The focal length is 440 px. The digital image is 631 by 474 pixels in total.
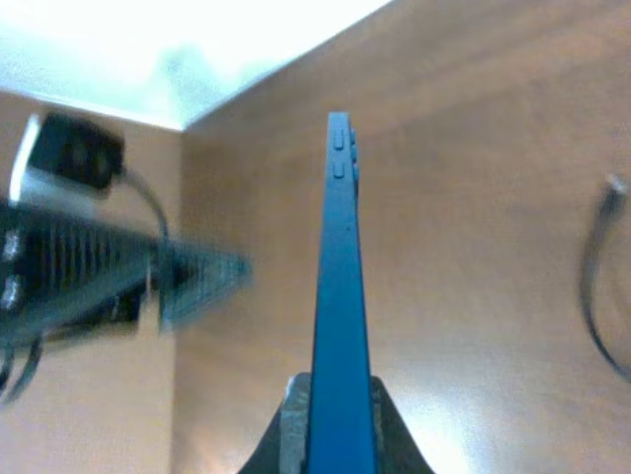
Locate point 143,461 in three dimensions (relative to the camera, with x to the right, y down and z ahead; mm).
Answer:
(-328, 430, 867)

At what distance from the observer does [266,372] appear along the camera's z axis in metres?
0.65

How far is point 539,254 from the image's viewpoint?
0.34 meters

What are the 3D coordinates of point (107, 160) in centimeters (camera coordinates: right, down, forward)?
(-13.3, -4.9, 29.3)

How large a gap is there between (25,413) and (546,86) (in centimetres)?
89.0

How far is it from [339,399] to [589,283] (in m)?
0.31

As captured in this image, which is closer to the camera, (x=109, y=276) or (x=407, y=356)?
(x=109, y=276)

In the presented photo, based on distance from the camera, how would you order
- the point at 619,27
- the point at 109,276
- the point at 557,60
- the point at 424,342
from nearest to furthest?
the point at 109,276 → the point at 619,27 → the point at 557,60 → the point at 424,342

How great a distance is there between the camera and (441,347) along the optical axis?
1.349 feet

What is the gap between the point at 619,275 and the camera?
0.29m

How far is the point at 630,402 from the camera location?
0.931 feet

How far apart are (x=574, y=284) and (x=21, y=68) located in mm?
828

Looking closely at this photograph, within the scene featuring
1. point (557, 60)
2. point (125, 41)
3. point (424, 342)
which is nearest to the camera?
point (557, 60)

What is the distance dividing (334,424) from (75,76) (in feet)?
2.72

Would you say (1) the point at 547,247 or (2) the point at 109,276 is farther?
(1) the point at 547,247

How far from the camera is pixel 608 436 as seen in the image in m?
0.29

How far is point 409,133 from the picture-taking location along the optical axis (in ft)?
1.52

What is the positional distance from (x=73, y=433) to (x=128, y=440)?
9.6 cm

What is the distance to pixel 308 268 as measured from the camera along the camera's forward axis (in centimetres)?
58.8

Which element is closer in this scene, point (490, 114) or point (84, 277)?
point (84, 277)

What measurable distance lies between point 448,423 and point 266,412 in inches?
12.67

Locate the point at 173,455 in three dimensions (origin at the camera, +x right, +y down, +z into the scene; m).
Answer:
(-0.283, 0.437, 0.901)

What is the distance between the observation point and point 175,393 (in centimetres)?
91.4
